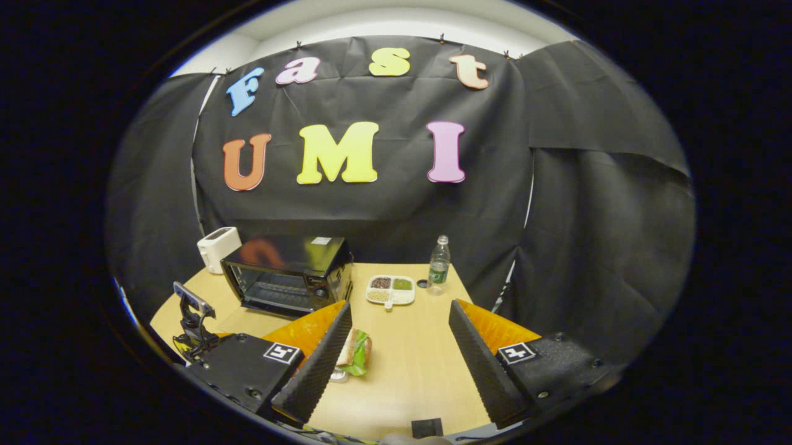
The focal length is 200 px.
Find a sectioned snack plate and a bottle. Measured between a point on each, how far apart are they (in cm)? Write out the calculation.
Sectioned snack plate: pixel (391, 288), depth ≈ 64.4 cm
Bottle: pixel (441, 254), depth ≈ 58.5 cm
Offset in the image plane ≈ 20.8 cm
Depth offset = 64.4 - 58.5 = 5.9 cm
Distance = √(offset in the image plane² + depth offset²) = √(20.8² + 5.9²) = 21.6 cm
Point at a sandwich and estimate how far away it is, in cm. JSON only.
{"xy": [356, 353], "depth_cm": 27.8}
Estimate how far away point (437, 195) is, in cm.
80.0
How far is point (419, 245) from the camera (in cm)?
86.4
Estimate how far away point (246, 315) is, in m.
0.433
